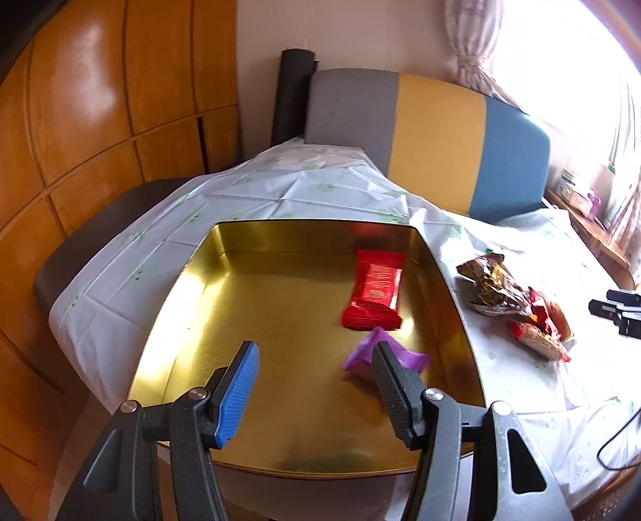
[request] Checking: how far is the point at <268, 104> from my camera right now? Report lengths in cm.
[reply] 112.3
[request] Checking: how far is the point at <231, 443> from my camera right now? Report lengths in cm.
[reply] 16.3
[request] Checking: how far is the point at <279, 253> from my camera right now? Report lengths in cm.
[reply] 33.9
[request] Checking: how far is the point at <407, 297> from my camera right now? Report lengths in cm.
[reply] 27.7
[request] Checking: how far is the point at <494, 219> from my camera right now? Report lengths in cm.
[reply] 83.3
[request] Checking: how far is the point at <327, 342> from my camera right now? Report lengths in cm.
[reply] 23.9
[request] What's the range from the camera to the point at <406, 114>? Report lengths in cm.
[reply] 76.3
